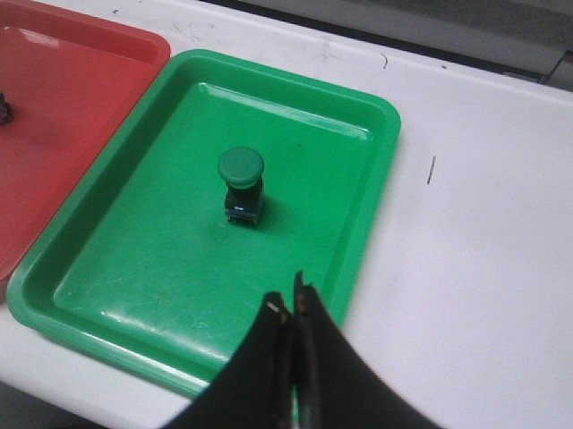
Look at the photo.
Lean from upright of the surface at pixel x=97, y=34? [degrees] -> 18
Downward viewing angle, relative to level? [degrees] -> 60
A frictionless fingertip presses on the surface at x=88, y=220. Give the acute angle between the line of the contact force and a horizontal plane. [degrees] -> 22
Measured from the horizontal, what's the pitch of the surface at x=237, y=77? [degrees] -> 71
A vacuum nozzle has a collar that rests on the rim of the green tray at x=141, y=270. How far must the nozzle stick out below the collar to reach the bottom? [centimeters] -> 2.8
